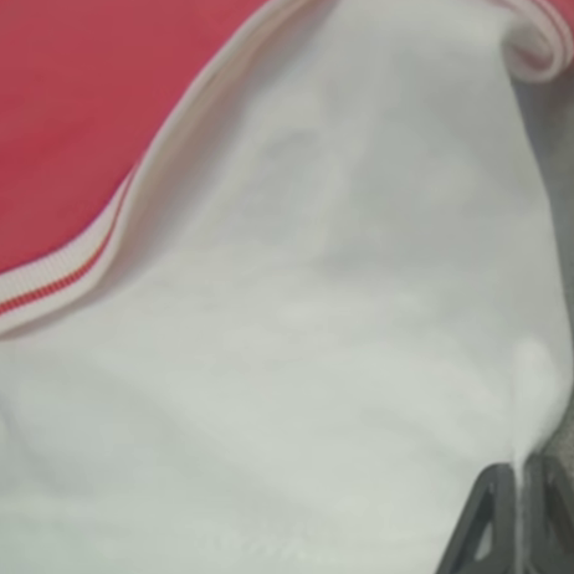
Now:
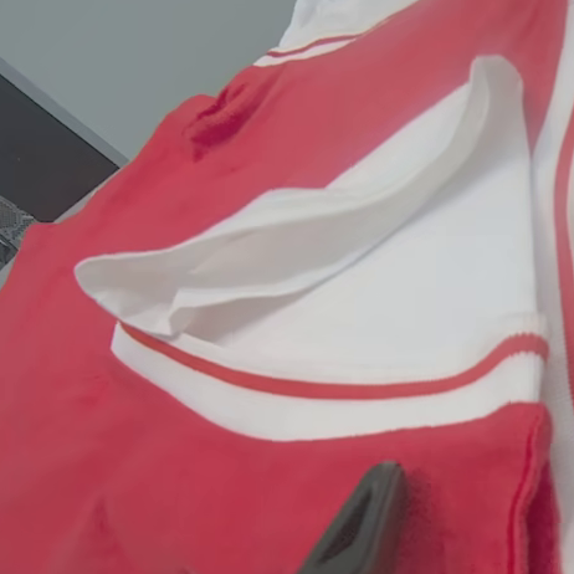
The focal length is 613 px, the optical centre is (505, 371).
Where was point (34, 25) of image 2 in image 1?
out of view
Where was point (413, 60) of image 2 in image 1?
out of view
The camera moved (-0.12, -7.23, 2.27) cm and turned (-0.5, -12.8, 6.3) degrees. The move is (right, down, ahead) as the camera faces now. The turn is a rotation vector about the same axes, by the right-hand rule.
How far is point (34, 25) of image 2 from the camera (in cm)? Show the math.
Match in image 1: out of view, so can't triangulate
Depth by eye ≈ 61.0 cm
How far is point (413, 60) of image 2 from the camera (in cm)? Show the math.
Match in image 1: out of view, so can't triangulate
Depth by eye ≈ 19.5 cm
